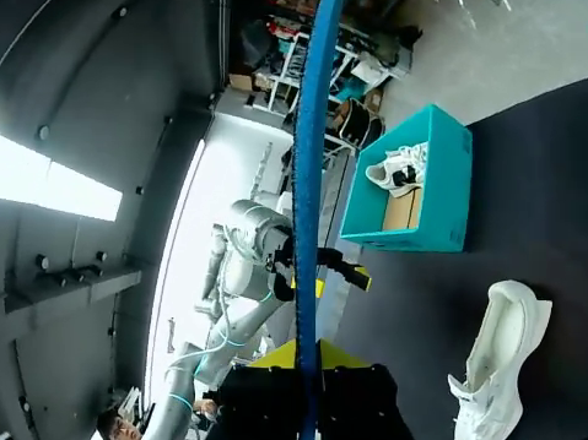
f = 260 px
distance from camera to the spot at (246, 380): 7.3 cm.
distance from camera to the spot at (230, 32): 343.5 cm.
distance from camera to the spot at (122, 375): 393.3 cm.
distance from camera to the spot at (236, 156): 480.7 cm.
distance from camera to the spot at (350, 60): 298.5 cm.
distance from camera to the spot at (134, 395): 335.2 cm.
